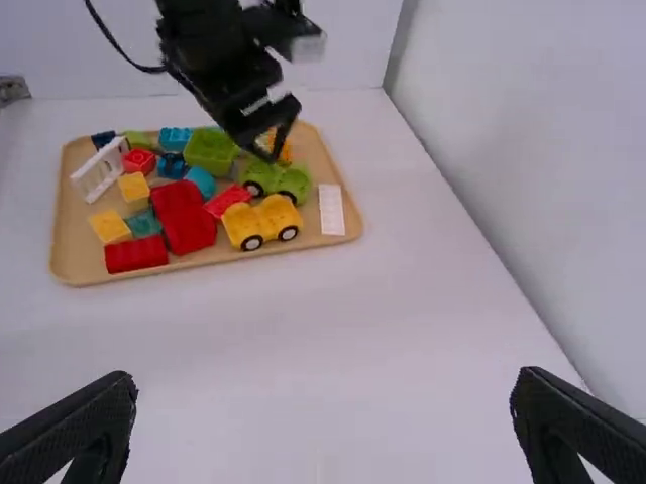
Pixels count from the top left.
How far forward along the tool axis does the yellow block @ (111, 229) sit relative to the gripper's fingertips? -> Roughly 35.3 cm ahead of the tips.
lateral delta fingertips to the yellow block @ (111, 229) -> I'd say 25.2 cm to the left.
